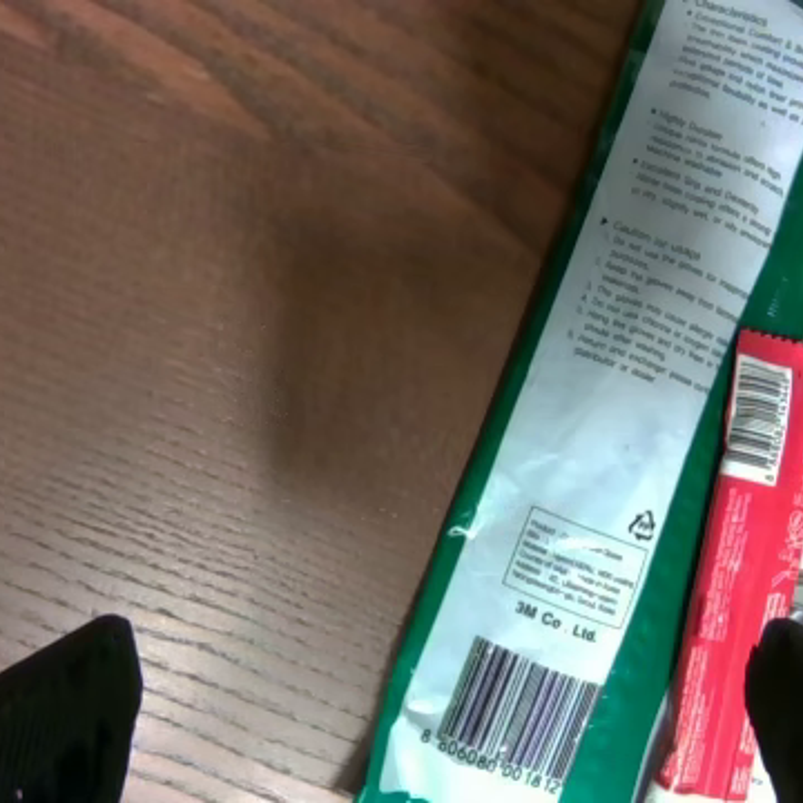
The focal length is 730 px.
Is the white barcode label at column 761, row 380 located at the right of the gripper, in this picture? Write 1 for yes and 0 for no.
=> 1
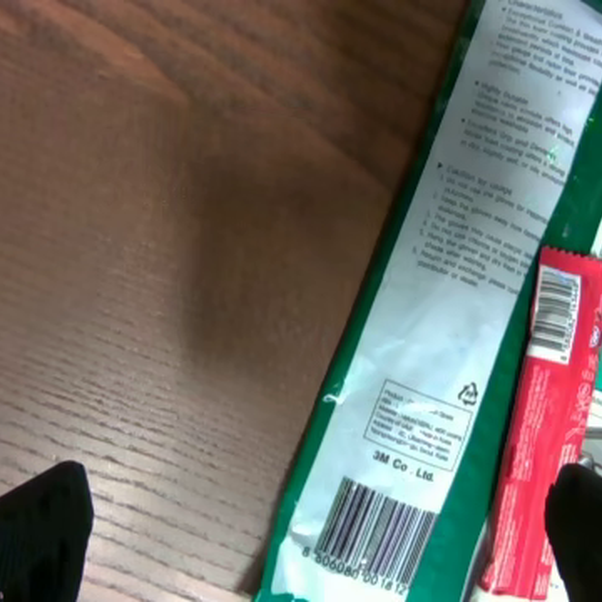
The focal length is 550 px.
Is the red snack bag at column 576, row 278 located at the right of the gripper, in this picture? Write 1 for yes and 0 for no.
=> 1
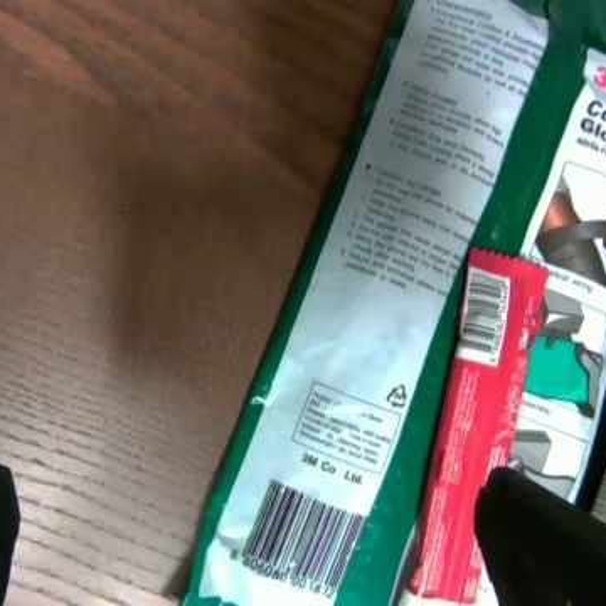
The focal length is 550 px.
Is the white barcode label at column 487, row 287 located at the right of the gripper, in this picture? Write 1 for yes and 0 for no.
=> 1
